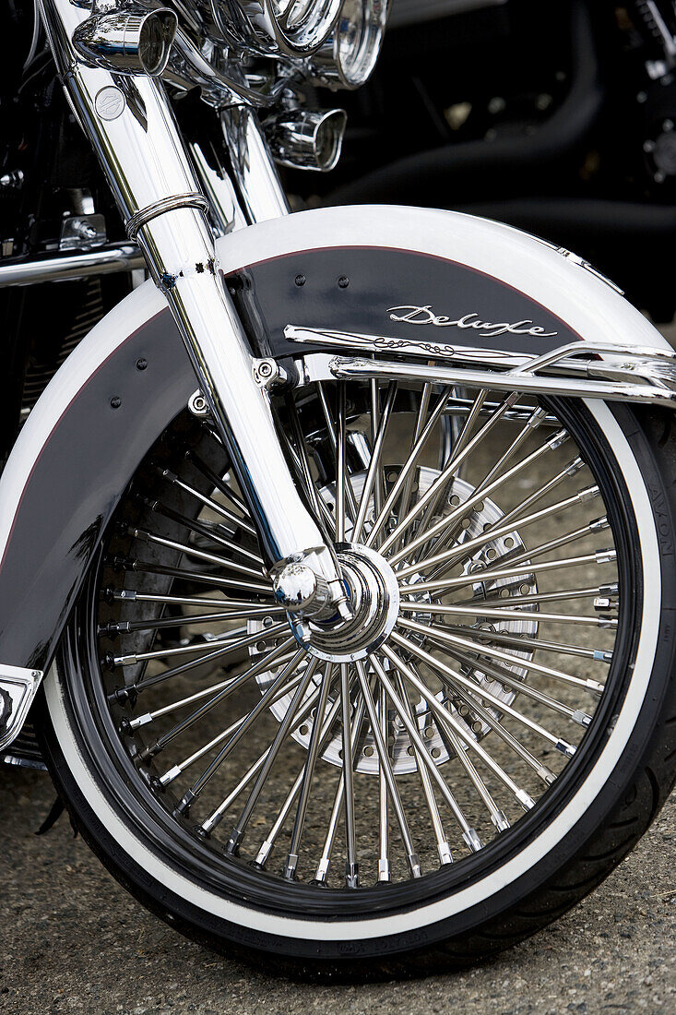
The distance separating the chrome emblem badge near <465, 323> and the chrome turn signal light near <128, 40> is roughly 0.38 m.
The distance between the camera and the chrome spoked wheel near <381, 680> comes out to 1.47 m.
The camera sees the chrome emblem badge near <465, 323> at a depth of 1.41 m.
